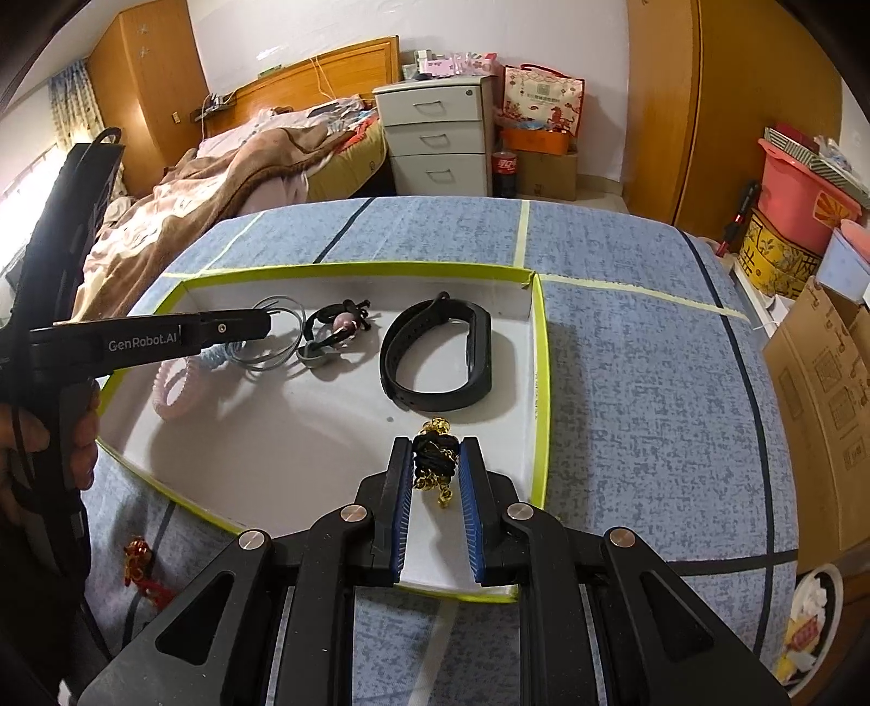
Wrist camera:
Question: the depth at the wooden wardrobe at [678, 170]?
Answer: That's 58.9 centimetres.

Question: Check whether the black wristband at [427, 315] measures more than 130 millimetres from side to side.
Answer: no

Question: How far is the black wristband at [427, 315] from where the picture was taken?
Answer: Close to 17.4 centimetres.

